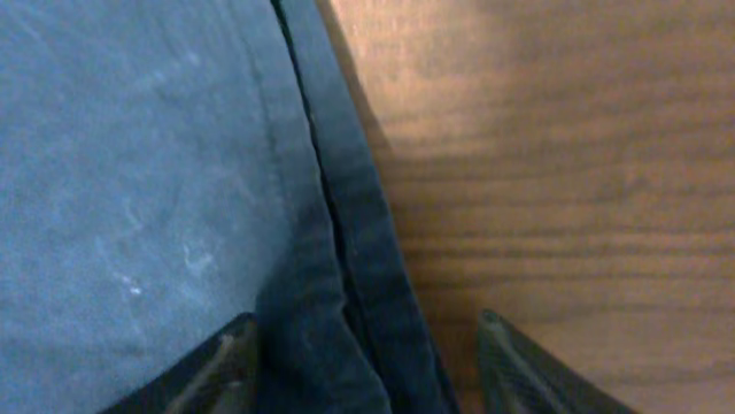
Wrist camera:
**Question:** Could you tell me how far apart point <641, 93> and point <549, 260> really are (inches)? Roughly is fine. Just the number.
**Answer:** 2

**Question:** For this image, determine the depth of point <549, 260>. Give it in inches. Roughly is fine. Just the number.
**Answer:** 4

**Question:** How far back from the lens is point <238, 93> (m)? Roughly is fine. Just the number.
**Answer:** 0.10

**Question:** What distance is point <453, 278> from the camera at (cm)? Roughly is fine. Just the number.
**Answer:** 10

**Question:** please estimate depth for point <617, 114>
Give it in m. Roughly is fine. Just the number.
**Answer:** 0.10

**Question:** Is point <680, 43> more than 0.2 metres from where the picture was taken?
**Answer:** Nope

